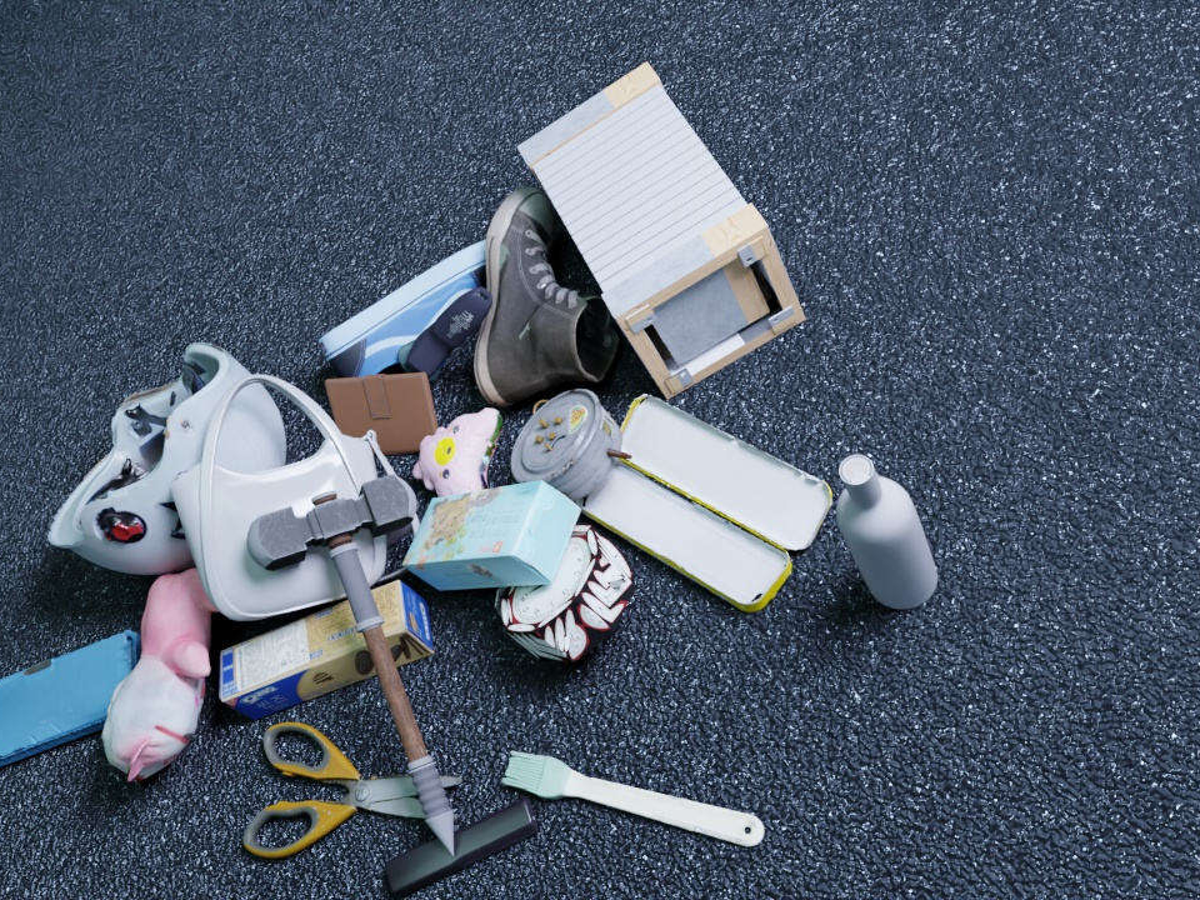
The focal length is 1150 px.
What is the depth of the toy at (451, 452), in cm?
111.4
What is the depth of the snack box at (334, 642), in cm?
108.0
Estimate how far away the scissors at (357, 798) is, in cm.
102.9
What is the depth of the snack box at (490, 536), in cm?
101.2
